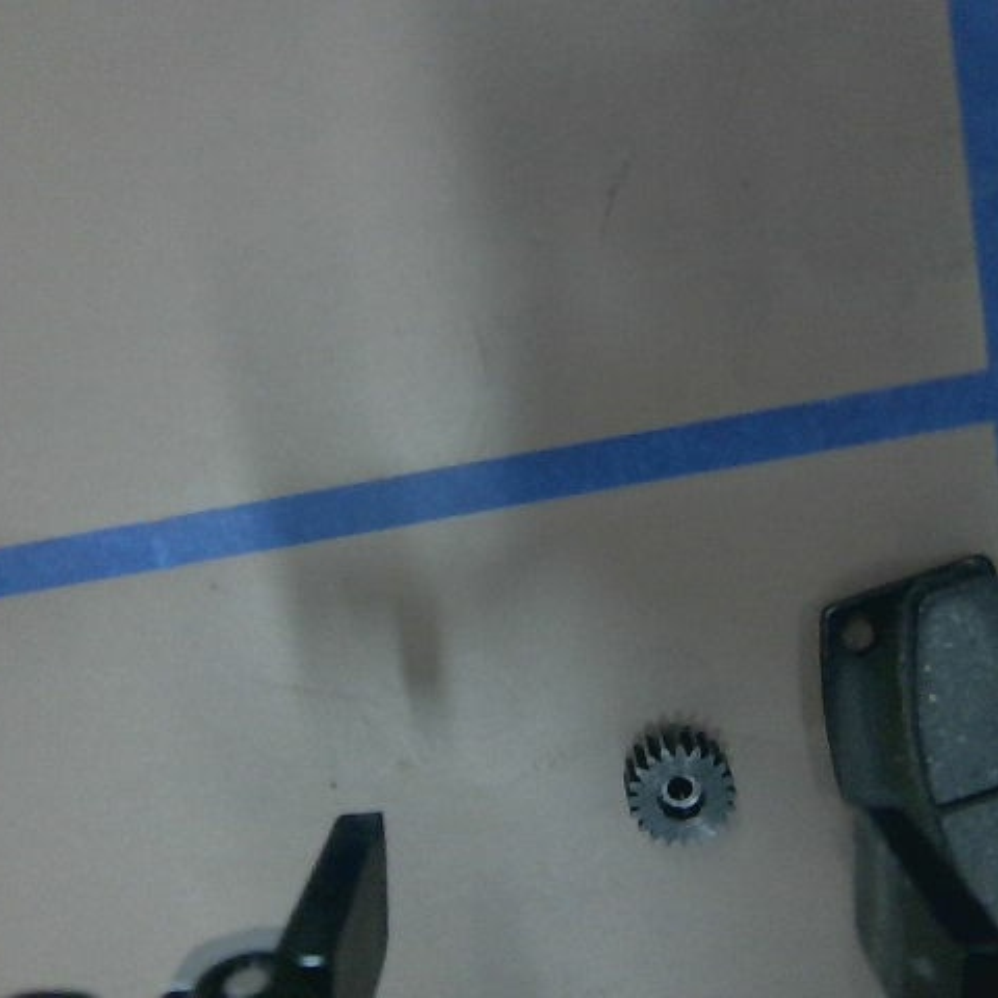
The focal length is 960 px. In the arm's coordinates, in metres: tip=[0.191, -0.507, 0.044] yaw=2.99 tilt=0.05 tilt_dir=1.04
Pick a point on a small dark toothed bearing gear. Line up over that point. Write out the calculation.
Small dark toothed bearing gear: pixel (676, 770)
Spot straight below the gripper: (605, 748)
Error right in the picture: about 0.015 m
Error up in the picture: about -0.004 m
Picture right, in the arm's axes = (cos(yaw), sin(yaw)) = (cos(2.99), sin(2.99)) = (-0.989, 0.151)
Picture up, in the arm's axes = (-sin(yaw), cos(yaw)) = (-0.151, -0.989)
Move = error right * picture right + error up * picture up = 0.015 * (-0.989, 0.151) + (-0.004) * (-0.151, -0.989) = (-0.014, 0.006) m
Goal = tip + move = (0.191, -0.507) + (-0.014, 0.006) = (0.177, -0.501) m
Length of the move = sqrt((-0.014)^2 + 0.006^2) = 0.015 m
Lined up before moving (within 0.02 m)? 0.015 < 0.02, so yes
